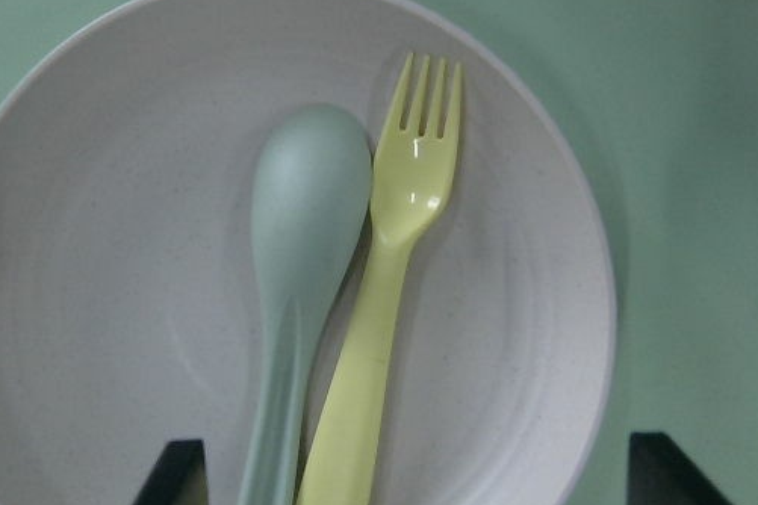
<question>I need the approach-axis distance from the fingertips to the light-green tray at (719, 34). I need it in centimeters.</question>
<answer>7.8 centimetres</answer>
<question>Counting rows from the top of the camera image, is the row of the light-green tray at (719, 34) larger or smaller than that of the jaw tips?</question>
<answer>smaller</answer>
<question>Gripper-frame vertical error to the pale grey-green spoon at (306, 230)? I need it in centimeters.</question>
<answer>up by 4.3 centimetres</answer>
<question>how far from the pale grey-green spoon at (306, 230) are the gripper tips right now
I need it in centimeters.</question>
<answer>7.6 centimetres</answer>
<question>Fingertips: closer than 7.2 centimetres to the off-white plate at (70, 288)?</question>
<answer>no</answer>
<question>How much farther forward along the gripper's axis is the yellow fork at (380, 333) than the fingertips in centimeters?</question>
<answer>5.7 centimetres</answer>
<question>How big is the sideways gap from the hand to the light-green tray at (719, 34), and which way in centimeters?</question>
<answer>right by 10.3 centimetres</answer>
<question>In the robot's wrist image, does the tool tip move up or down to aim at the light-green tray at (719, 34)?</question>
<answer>up</answer>
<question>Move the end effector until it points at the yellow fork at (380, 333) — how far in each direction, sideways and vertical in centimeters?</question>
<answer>left by 0.6 centimetres; up by 1.1 centimetres</answer>
